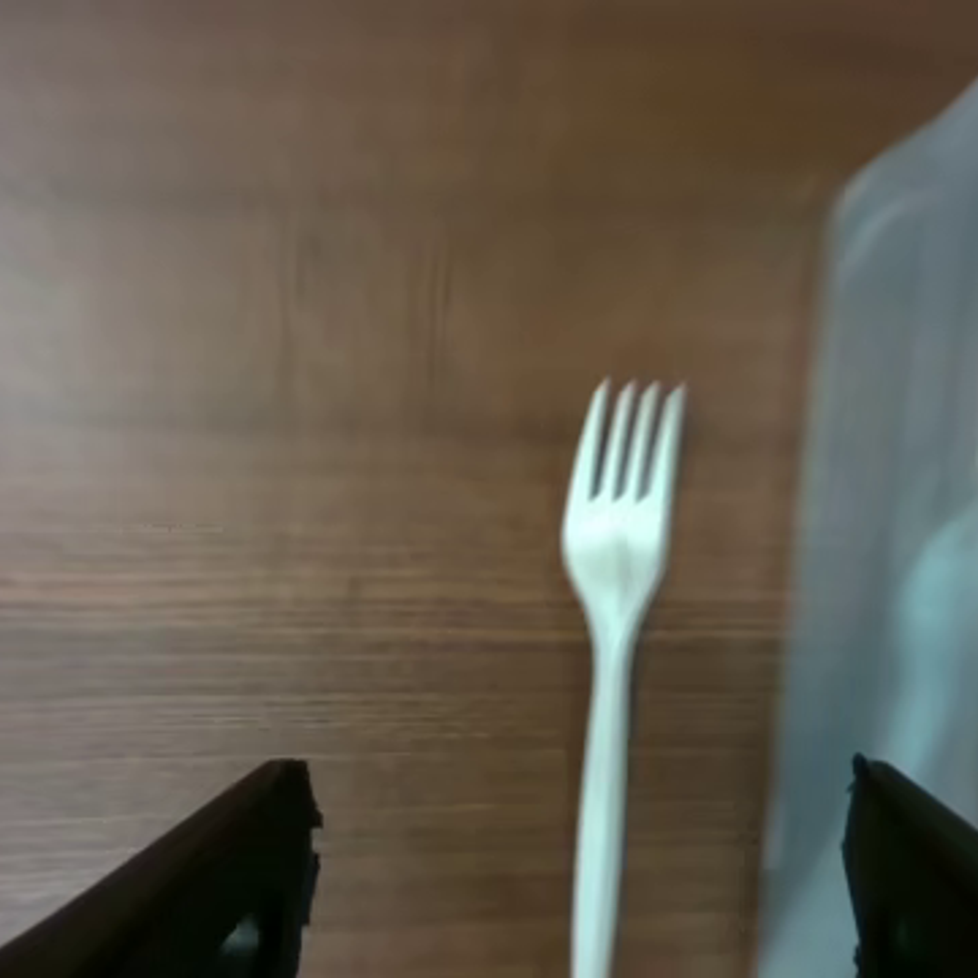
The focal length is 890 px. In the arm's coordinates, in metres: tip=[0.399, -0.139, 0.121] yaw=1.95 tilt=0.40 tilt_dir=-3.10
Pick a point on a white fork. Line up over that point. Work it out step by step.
White fork: pixel (618, 503)
Going straight down, the gripper lands at: (510, 579)
Offset right in the image ≈ 0.027 m
Offset up in the image ≈ 0.019 m
Image right, in the arm's axes = (cos(yaw), sin(yaw)) = (cos(1.95), sin(1.95)) = (-0.370, 0.929)
Image up, in the arm's axes = (-sin(yaw), cos(yaw)) = (-0.929, -0.370)
Move = offset right * image right + offset up * image up = 0.027 * (-0.370, 0.929) + 0.019 * (-0.929, -0.370) = (-0.028, 0.018) m
New position = tip + move = (0.399, -0.139) + (-0.028, 0.018) = (0.371, -0.121) m
Distance to move = sqrt((-0.028)^2 + 0.018^2) = 0.033 m
Already lined up (within 0.02 m)? 0.033 >= 0.02, so no
